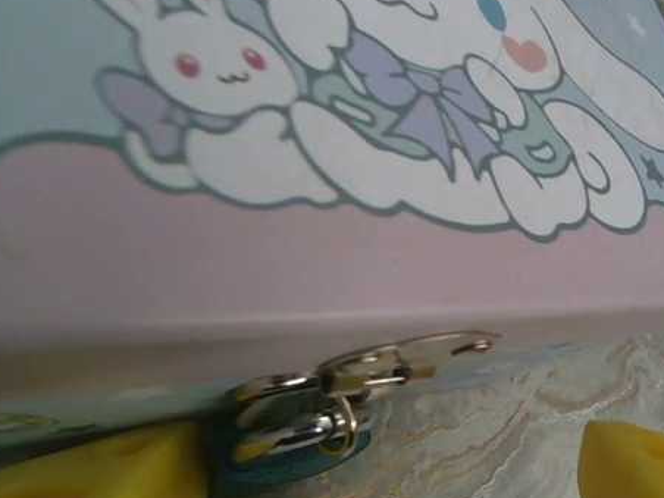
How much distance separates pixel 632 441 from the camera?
0.256 feet

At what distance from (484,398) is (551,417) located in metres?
0.026

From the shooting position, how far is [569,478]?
0.154 metres

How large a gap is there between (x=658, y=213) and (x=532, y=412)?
0.280 ft

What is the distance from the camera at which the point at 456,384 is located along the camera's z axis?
13.6 centimetres

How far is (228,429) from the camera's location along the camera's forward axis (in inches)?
3.54

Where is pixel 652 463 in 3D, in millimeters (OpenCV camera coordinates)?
(41, 28, 71)

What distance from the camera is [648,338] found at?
20.4 cm

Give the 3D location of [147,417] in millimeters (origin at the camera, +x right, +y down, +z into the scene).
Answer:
(-26, 24, 85)

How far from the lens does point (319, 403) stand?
84 millimetres

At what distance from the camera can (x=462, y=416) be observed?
0.144 m

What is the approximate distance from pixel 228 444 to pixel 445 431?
0.068m

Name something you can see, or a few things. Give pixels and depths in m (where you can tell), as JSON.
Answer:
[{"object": "cartoon tin box", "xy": [350, 103]}, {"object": "teal padlock", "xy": [278, 454], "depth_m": 0.087}]

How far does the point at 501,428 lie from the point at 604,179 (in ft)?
0.283

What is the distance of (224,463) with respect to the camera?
0.093 meters
